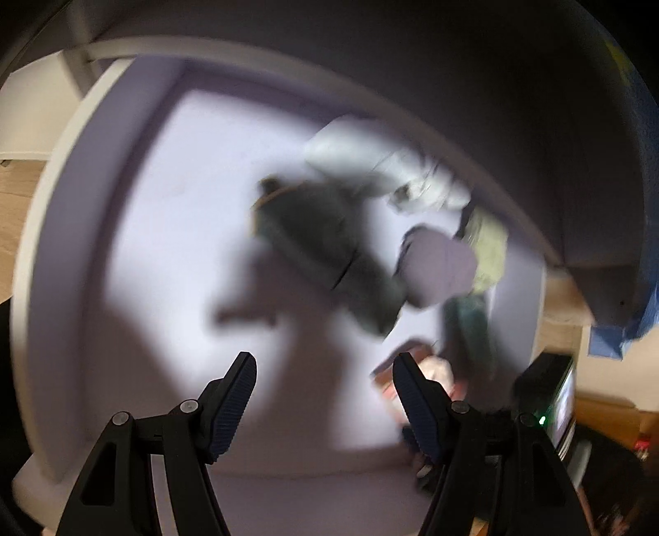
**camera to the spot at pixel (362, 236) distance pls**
Around 208 millimetres

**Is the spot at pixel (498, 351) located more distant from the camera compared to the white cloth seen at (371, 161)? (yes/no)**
Yes

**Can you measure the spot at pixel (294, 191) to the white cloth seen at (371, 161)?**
Around 57 millimetres

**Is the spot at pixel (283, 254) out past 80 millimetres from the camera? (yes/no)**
Yes

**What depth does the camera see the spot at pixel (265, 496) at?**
Around 154 millimetres

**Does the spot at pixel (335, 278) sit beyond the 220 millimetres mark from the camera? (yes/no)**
No

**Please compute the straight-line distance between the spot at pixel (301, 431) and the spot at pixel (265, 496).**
Around 69 millimetres

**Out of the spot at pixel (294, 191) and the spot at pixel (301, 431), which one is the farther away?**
The spot at pixel (301, 431)

